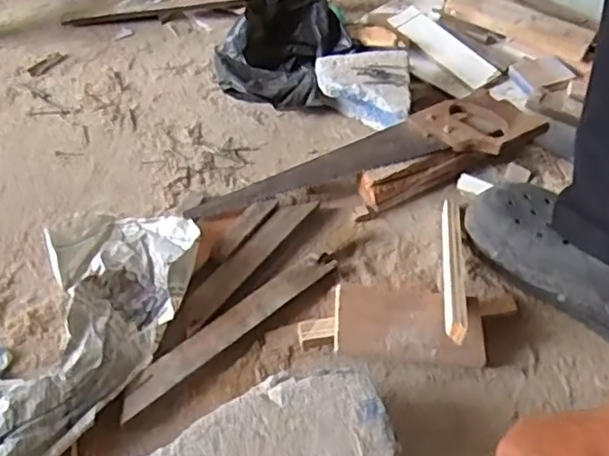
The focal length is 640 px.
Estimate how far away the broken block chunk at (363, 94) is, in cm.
86.4
